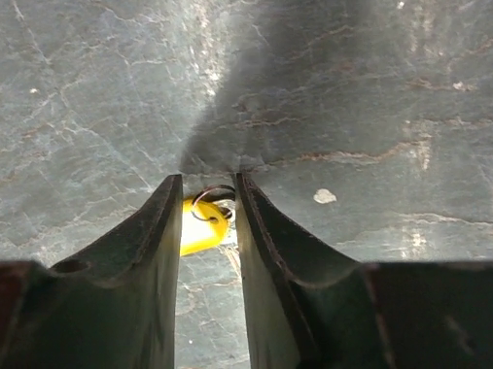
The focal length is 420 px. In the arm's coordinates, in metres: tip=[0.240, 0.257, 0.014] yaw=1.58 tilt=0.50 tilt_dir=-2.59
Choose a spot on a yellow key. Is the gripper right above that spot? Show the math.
Yellow key: at (197, 228)
Spot straight below the gripper: (212, 178)
Offset right in the picture: about -0.005 m
Offset up in the picture: about -0.023 m
Picture right, in the arm's axes = (cos(yaw), sin(yaw)) = (cos(1.58), sin(1.58)) = (-0.009, 1.000)
Picture up, in the arm's axes = (-sin(yaw), cos(yaw)) = (-1.000, -0.009)
Move = offset right * picture right + offset up * picture up = -0.005 * (-0.009, 1.000) + (-0.023) * (-1.000, -0.009) = (0.023, -0.005) m
Target = tip + move = (0.240, 0.257) + (0.023, -0.005) = (0.263, 0.252) m
Distance to move = sqrt(0.023^2 + (-0.005)^2) = 0.024 m
Lined up (within 0.02 m)? 0.024 >= 0.02, so no
